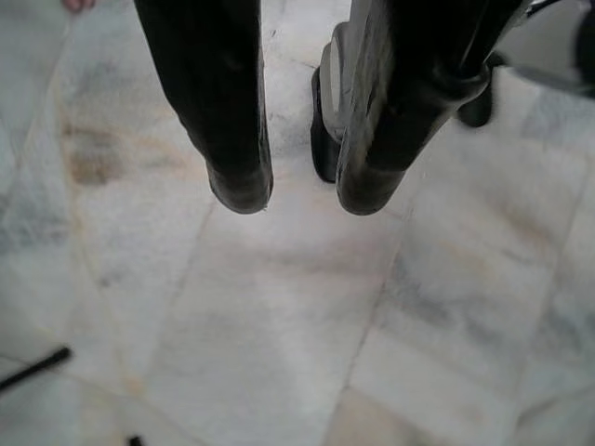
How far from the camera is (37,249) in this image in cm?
63.0

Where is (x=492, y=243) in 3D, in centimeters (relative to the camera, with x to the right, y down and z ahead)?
(33.3, 4.3, 63.6)

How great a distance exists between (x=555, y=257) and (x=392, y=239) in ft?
0.937

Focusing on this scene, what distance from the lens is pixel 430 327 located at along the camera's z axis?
0.630 metres

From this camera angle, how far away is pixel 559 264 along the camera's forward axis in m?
0.640

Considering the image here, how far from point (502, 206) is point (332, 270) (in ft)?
1.019

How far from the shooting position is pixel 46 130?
0.628 metres

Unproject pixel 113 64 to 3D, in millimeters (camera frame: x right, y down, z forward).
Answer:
(-307, -259, 629)

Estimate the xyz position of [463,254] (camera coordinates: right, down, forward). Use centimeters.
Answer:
(28.3, 6.0, 63.4)

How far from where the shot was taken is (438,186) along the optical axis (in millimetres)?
632

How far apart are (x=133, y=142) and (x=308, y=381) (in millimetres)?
493

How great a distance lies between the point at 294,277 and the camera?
0.621 m

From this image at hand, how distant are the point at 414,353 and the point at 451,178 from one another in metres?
0.300

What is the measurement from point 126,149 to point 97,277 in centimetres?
22.0

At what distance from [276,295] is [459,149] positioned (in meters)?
0.393

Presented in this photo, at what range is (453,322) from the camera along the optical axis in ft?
2.073

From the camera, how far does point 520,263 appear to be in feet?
2.091

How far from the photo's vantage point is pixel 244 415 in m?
0.617
